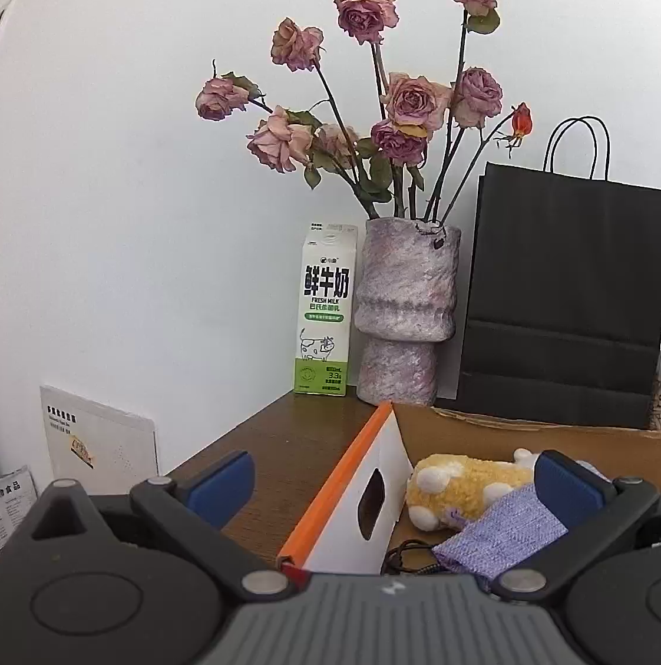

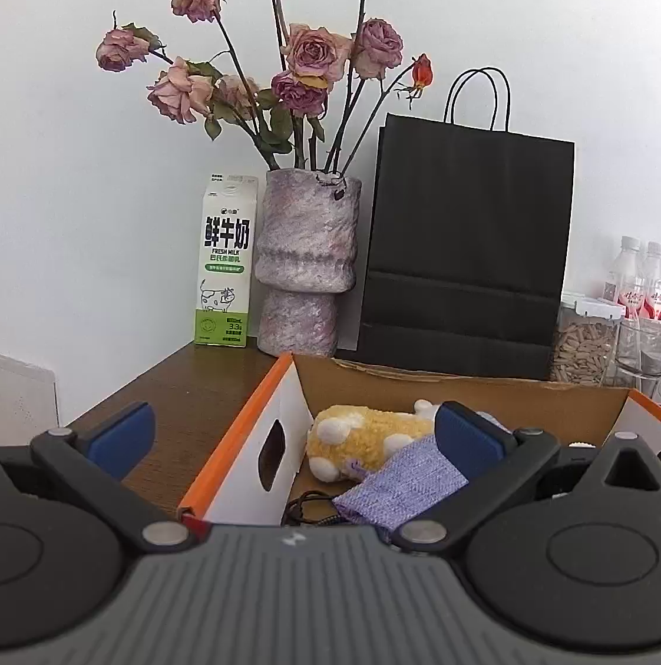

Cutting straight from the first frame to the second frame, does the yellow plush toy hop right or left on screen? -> left
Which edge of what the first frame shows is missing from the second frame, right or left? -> left
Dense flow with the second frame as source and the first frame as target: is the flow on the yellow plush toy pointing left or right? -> right
